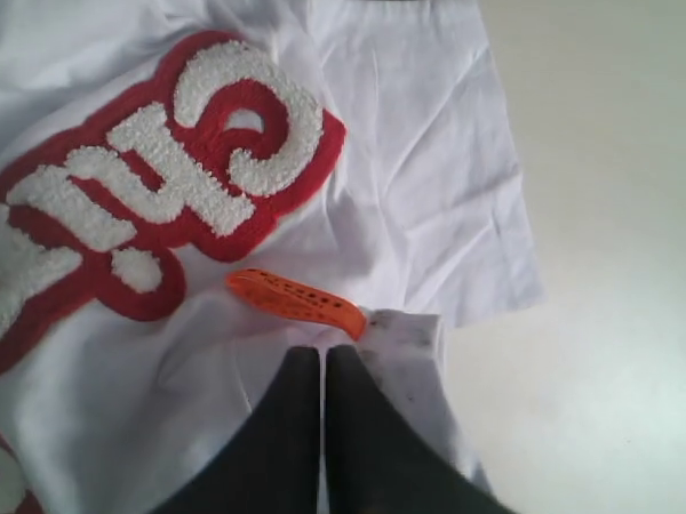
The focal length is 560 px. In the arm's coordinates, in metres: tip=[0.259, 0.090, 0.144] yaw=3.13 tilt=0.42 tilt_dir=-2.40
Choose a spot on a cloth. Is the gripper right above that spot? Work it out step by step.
Cloth: pixel (118, 407)
Where the gripper would land: (242, 305)
Gap right in the image ≈ -0.042 m
Gap up in the image ≈ -0.032 m
Image right, in the arm's axes = (cos(yaw), sin(yaw)) = (cos(3.13), sin(3.13)) = (-1.000, 0.012)
Image up, in the arm's axes = (-sin(yaw), cos(yaw)) = (-0.012, -1.000)
Move = gap right × image right + gap up × image up = -0.042 × (-1.000, 0.012) + (-0.032) × (-0.012, -1.000) = (0.042, 0.031) m
Goal = tip + move = (0.259, 0.090) + (0.042, 0.031) = (0.301, 0.121) m
Distance to move = √(0.042² + 0.031²) = 0.052 m
Lined up (within 0.02 m)? 0.052 ≥ 0.02, so no
